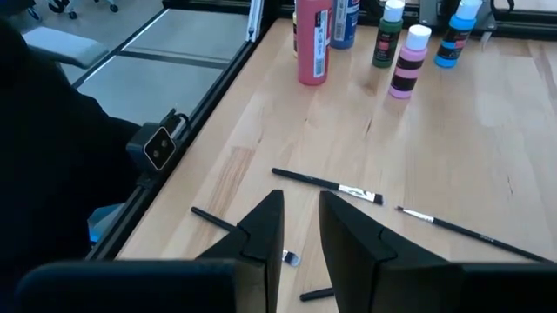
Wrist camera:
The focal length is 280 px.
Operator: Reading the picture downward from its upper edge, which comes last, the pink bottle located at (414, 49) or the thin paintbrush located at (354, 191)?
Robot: The thin paintbrush
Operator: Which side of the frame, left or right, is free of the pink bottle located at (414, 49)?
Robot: Left
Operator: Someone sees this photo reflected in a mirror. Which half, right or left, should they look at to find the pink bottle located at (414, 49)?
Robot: Left
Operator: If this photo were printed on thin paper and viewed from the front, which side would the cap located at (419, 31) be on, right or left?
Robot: Right
